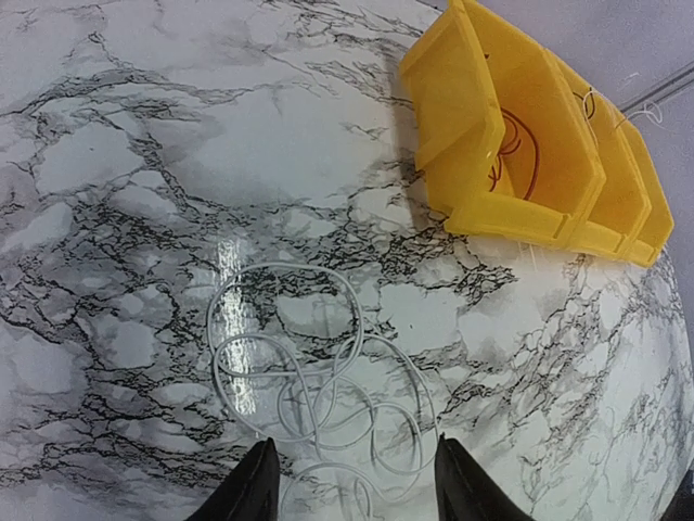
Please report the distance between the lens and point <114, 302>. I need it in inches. Close to 5.5 inches.
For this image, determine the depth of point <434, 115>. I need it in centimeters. About 22.8 centimeters from the camera.
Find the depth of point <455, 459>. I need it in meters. The depth is 0.079 meters.
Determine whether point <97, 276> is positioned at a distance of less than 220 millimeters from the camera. yes
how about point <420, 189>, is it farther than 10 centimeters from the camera yes
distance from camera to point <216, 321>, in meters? The camera is 0.159 meters from point <216, 321>.
